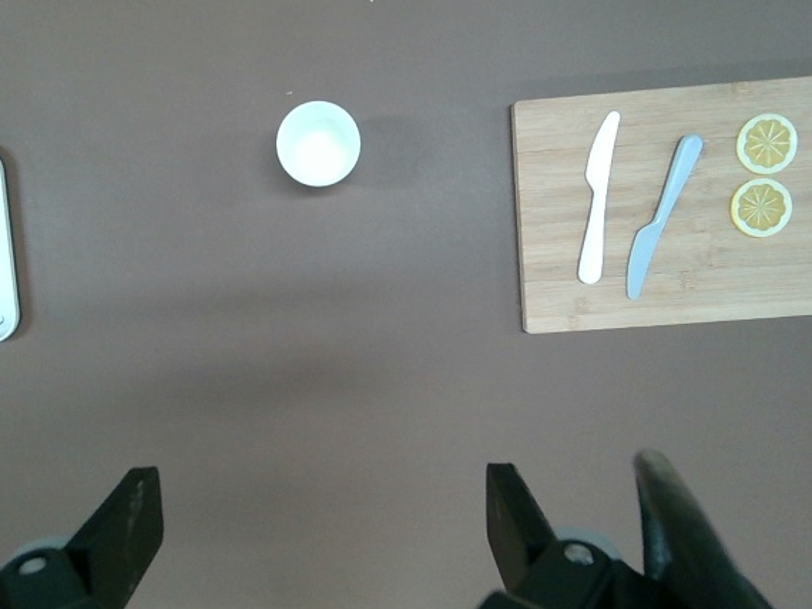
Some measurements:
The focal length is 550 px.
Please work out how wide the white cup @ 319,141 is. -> 79 millimetres
